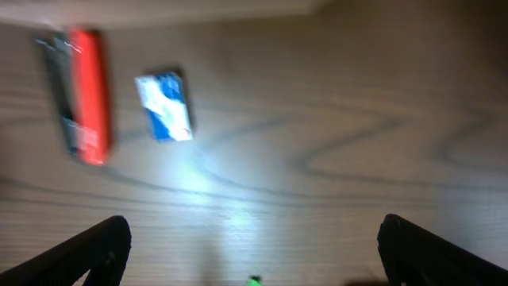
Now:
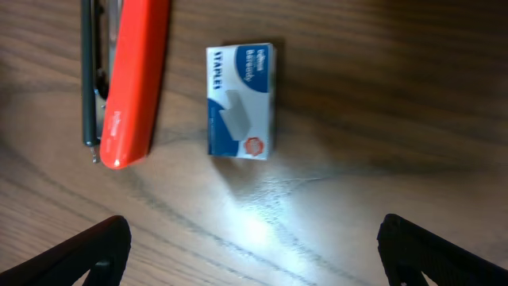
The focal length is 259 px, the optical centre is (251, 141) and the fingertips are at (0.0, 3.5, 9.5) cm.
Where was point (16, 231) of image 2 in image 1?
[15, 234]
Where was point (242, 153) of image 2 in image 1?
[177, 138]
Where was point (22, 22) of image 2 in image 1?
out of view
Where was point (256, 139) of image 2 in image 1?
[184, 129]
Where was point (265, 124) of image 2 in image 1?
[186, 120]
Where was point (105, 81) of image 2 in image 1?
[72, 110]
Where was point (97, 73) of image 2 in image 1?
[65, 106]
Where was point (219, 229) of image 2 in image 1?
[173, 184]
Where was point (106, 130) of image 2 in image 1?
[88, 143]
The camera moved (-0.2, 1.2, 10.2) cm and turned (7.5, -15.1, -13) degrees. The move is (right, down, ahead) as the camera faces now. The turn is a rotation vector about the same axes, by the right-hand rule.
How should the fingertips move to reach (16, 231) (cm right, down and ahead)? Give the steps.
Same point in image 1: (15, 234)
Lens distortion: small
Without the rotation = (15, 234) rotated by (-7.5, 15.1, 13) degrees = (96, 211)
Shift in x = 96 - 16 = 80 px
Pixels from centre = 96 - 251 = -155 px
Depth = (focal length · move right - pixels from centre · move ahead) / shift = (259 · (-0.2) - (-155) · 10.2) / 80 = (-51.8 - (-1581)) / 80 = 1529.2 / 80 = 19.1 cm
Right of the camera ≈ -17.6 cm
Down from the camera ≈ 6.7 cm
Offset = (right, down, depth) - fingertips = (-17.6, 6.7, 19.1) - (0.0, 3.5, 9.5) = (-17.6, 3.2, 9.6) cm
Between the fingers? no
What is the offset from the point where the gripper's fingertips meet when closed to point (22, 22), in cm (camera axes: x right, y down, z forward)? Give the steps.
Same point in image 1: out of view, so can't triangulate
Depth by eye ≈ 15.8 cm
Right of the camera ≈ -14.2 cm
Down from the camera ≈ -7.4 cm
Offset = (right, down, depth) - fingertips = (-14.2, -7.4, 15.8) - (0.0, 3.5, 9.5) = (-14.2, -10.9, 6.3) cm
Between the fingers? no
